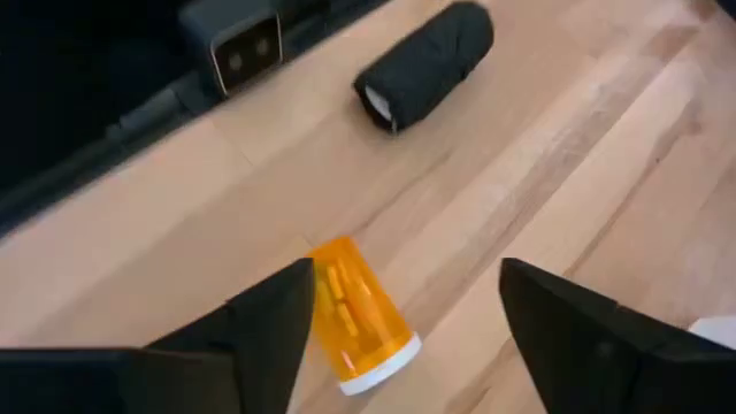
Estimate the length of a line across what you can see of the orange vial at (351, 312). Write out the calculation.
Physical span ≈ 3.9 cm
Endpoints: (316, 336), (384, 291)
Apparent span = √((384 − 316)² + (336 − 291)²) = 82 px
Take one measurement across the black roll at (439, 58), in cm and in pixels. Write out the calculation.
Physical span ≈ 10.7 cm
Endpoints: (369, 113), (490, 19)
Apparent span = √((490 − 369)² + (113 − 19)²) = 153 px
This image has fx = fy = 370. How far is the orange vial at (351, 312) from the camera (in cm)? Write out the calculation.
Depth = focal length × physical span / apparent span = 370 × 3.9 / 82 = 17.6 cm
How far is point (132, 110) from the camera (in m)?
0.218
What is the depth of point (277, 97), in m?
0.238
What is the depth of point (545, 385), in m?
0.082
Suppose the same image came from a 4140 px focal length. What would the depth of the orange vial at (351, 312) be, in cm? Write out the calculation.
Depth = focal length × physical span / apparent span = 4140 × 3.9 / 82 = 196.9 cm
